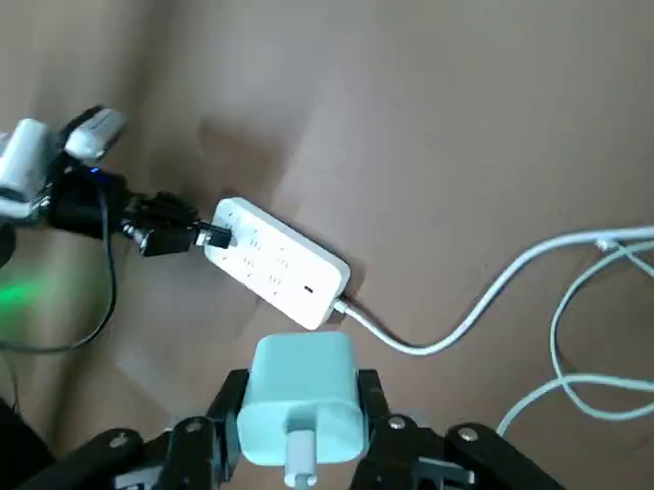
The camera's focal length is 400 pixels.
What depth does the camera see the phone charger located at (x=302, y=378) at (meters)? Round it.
0.14 m
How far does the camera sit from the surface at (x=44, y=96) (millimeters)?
626 mm
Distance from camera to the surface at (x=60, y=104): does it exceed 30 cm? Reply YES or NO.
YES
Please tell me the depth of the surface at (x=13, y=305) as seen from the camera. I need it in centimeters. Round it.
77 cm
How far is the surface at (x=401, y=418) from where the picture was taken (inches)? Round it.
4 in
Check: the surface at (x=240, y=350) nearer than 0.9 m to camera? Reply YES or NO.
YES
